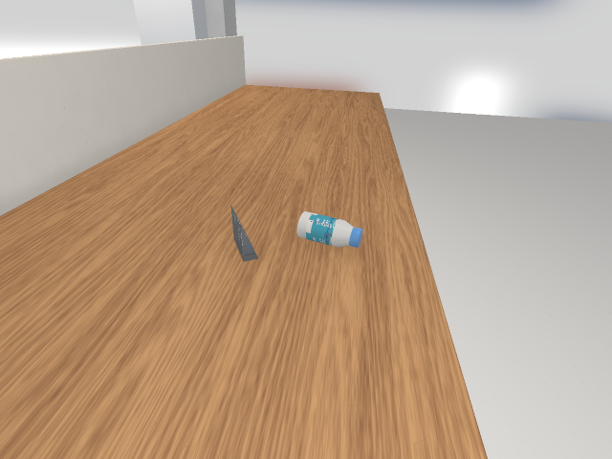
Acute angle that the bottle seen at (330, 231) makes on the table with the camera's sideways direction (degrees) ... 23
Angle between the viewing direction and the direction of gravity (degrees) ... 59
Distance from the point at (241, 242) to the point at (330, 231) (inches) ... 5.2
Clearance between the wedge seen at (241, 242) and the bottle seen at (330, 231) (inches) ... 2.8
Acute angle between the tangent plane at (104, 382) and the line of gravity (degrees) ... 90
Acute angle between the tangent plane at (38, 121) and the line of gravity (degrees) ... 0
